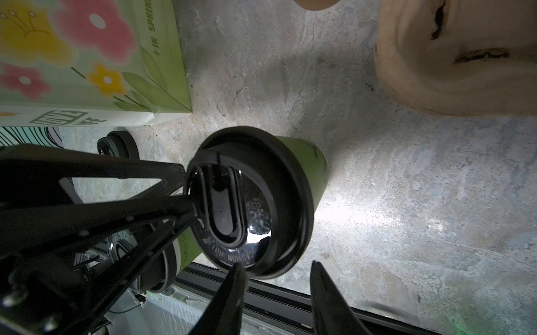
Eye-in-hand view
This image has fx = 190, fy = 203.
> What's the straight-line gap from fingertip to the black sip lid at <247, 182>? A rough figure will do.
2in
